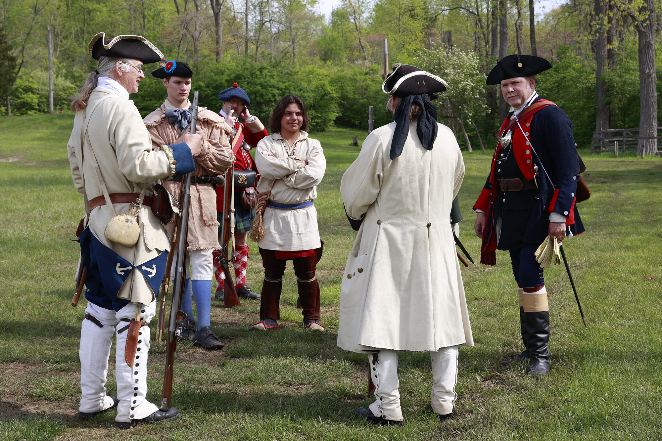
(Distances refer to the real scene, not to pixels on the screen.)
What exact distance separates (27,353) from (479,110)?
120 feet

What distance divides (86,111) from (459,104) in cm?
3437

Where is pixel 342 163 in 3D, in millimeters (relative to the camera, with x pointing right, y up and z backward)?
(455, 2338, -22906)

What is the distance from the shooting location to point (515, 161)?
4324 millimetres

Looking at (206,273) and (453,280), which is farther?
(206,273)

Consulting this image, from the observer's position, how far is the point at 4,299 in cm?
625

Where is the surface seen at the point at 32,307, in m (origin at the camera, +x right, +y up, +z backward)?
(-3.20, -0.93, -5.99)

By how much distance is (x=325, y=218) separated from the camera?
1134 cm

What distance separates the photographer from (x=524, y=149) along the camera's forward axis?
4.23m

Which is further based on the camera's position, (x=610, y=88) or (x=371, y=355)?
(x=610, y=88)

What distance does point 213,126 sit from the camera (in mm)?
5047

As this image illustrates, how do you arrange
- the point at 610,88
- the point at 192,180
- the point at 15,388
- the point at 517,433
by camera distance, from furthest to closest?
the point at 610,88
the point at 192,180
the point at 15,388
the point at 517,433

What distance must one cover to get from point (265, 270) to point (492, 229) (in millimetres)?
2202

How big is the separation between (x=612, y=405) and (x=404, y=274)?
1584 mm

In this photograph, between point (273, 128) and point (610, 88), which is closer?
point (273, 128)

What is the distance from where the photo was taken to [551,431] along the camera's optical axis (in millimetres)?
3277

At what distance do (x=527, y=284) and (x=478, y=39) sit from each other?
53.1 metres

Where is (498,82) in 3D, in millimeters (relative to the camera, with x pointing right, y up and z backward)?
(1290, 1067, -4301)

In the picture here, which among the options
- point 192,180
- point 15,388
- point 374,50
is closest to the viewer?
point 15,388

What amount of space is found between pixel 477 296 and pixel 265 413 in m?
3.43

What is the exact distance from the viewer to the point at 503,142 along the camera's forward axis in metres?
4.39

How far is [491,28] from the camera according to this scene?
46.1 metres

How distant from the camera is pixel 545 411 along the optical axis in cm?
355
